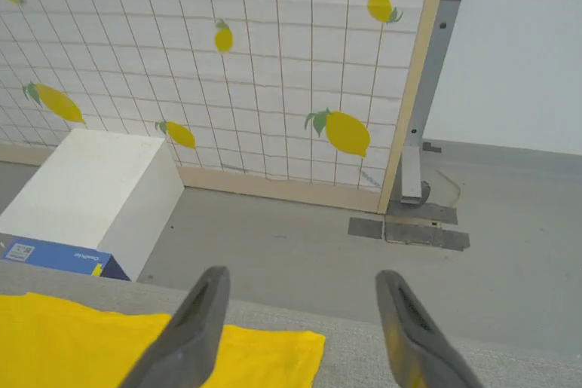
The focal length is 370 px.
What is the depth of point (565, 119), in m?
0.750
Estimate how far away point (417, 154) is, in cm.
81.8
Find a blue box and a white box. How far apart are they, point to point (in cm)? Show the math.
Blue box: pixel (56, 258), depth ~ 60.3 cm
White box: pixel (93, 190), depth ~ 68.7 cm
Difference in the image plane ~ 12.5 cm
Depth difference = 68.7 - 60.3 = 8.4 cm
Straight-line distance = sqrt(difference in the image plane**2 + depth difference**2) = sqrt(12.5**2 + 8.4**2) = 15.1 cm
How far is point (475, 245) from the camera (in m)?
0.762
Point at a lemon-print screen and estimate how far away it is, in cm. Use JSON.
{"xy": [184, 71], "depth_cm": 63.3}
